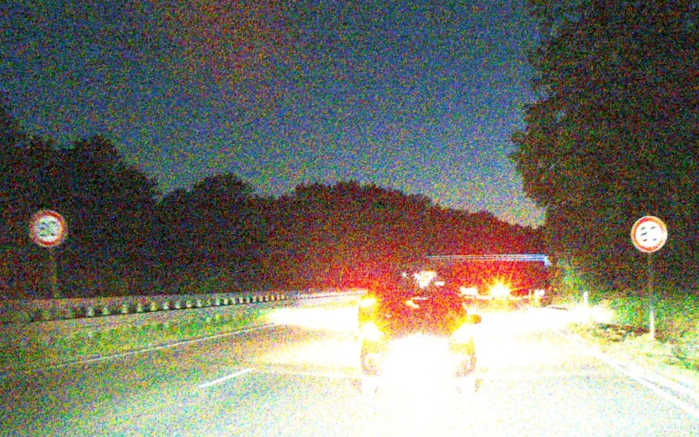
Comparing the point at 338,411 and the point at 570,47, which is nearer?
the point at 338,411

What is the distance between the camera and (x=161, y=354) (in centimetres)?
2685

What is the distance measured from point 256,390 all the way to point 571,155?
2405cm

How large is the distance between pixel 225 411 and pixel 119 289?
2004cm

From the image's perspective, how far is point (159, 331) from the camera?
31884mm

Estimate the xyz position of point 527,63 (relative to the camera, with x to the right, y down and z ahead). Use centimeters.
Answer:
(729, -606, 4814)

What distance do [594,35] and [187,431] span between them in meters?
28.6

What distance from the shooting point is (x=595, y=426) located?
1303 cm

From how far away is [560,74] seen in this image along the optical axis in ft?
154

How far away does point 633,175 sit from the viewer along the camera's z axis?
4653cm

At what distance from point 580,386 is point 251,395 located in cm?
534

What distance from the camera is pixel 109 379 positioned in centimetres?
1981

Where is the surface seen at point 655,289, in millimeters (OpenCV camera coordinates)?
(11323, 2494, 42666)

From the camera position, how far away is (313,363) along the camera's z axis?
24.2 m

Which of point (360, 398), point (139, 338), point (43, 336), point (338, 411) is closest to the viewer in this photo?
point (338, 411)

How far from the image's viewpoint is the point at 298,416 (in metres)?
14.1

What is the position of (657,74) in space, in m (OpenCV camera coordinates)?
(9.85, -4.43, 37.29)

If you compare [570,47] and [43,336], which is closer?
[43,336]

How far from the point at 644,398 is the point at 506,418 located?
3.42 m

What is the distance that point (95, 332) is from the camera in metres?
27.0

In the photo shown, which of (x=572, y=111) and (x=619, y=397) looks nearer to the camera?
(x=619, y=397)

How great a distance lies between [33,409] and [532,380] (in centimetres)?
844

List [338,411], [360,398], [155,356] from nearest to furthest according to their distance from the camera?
[338,411] < [360,398] < [155,356]
